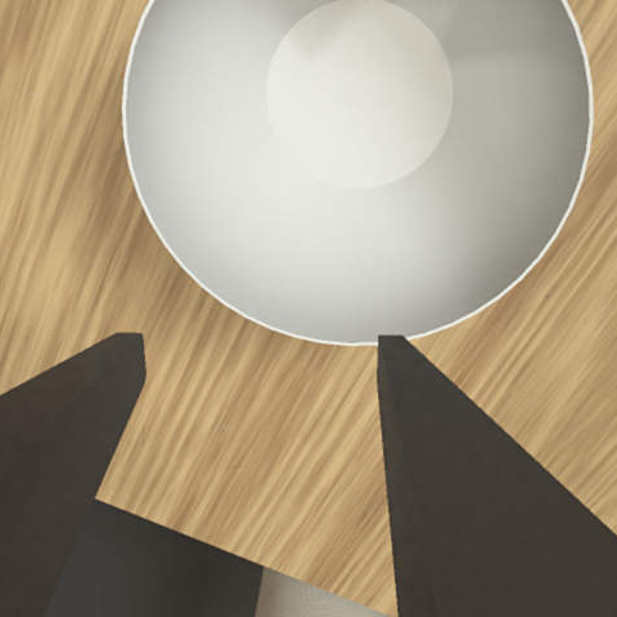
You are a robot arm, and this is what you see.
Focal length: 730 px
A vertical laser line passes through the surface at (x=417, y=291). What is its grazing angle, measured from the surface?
16°
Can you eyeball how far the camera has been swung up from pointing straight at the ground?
28°
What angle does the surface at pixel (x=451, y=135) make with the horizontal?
40°
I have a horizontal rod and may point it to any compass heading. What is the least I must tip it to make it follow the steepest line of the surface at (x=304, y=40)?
0°
